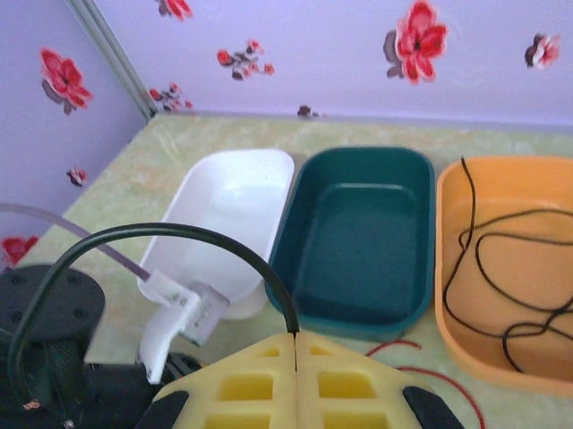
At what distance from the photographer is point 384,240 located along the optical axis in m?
0.431

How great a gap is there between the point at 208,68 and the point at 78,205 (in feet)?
1.173

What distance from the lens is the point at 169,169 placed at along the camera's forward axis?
2.102ft

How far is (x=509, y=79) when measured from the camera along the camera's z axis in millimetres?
485

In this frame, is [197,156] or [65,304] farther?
[197,156]

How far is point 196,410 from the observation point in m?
0.058

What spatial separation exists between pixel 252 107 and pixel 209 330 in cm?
54.7

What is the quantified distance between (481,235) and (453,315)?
0.361 feet

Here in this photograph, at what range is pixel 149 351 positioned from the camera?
0.857ft

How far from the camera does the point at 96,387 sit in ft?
0.734

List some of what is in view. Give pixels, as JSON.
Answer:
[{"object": "dark cable", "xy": [153, 231]}, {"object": "black cable", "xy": [479, 265]}, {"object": "orange bin", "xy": [452, 332]}]

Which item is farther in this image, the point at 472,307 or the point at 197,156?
the point at 197,156

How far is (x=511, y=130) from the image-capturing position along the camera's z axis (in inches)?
20.16

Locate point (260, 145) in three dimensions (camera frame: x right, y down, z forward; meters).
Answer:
(-0.051, -0.125, 0.622)

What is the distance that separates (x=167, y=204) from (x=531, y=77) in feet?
1.875

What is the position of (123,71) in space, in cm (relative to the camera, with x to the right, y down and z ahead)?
(-35.9, -31.1, 74.8)

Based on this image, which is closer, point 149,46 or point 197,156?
point 197,156

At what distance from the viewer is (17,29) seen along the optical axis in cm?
58.7
